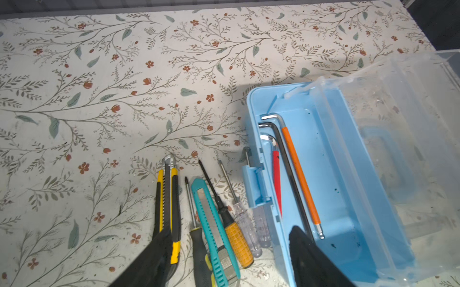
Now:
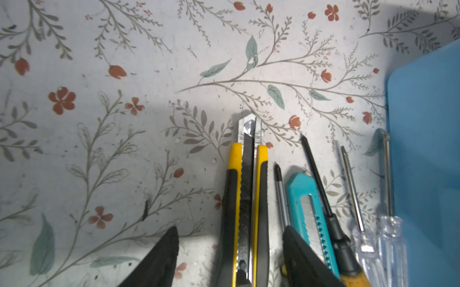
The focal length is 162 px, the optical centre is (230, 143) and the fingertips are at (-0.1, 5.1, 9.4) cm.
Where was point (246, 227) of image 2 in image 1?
[166, 209]
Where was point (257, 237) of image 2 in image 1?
[172, 213]
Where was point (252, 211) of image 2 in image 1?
[168, 201]
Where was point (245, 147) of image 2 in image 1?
[166, 171]
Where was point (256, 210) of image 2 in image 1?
[170, 200]
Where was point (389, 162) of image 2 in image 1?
[248, 163]
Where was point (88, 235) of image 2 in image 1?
[93, 227]
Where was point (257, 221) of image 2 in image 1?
[171, 205]
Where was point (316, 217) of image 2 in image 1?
[206, 198]
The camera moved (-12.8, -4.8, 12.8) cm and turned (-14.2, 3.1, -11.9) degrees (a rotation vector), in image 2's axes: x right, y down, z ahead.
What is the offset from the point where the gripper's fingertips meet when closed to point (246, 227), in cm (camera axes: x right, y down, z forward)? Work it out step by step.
In image 1: (166, 209)
Lens distortion: small
With the camera's turn undone = (166, 209) rotated by (14.2, -3.1, 11.9) degrees = (152, 152)
Shift in x = 152 - 246 = -94 px
Pixels from centre = 152 - 230 = -78 px
Depth = (focal length * move right - pixels from centre * move ahead) / shift = (162 * (-12.8) - (-78) * 12.8) / (-94) = (-2073.6 - (-998.4)) / (-94) = -1075.2 / (-94) = 11.4 cm
Right of the camera: about 1.2 cm
Down from the camera: about 5.6 cm
Offset = (right, down, depth) - fingertips = (1.2, 5.6, 11.4) - (-0.1, 5.1, 9.4) = (1.3, 0.5, 2.0) cm
Would the fingertips close on that exact spot? no
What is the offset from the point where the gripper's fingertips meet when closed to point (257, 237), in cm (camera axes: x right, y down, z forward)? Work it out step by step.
In image 1: (172, 213)
Lens distortion: small
With the camera's turn undone = (172, 213) rotated by (14.2, -3.1, 11.9) degrees = (157, 157)
Shift in x = 157 - 257 = -100 px
Pixels from centre = 157 - 230 = -73 px
Depth = (focal length * move right - pixels from centre * move ahead) / shift = (162 * (-12.8) - (-73) * 12.8) / (-100) = (-2073.6 - (-934.4)) / (-100) = -1139.2 / (-100) = 11.4 cm
Right of the camera: about 2.0 cm
Down from the camera: about 6.2 cm
Offset = (right, down, depth) - fingertips = (2.0, 6.2, 11.4) - (-0.1, 5.1, 9.4) = (2.1, 1.1, 2.0) cm
Would the fingertips close on that exact spot? no
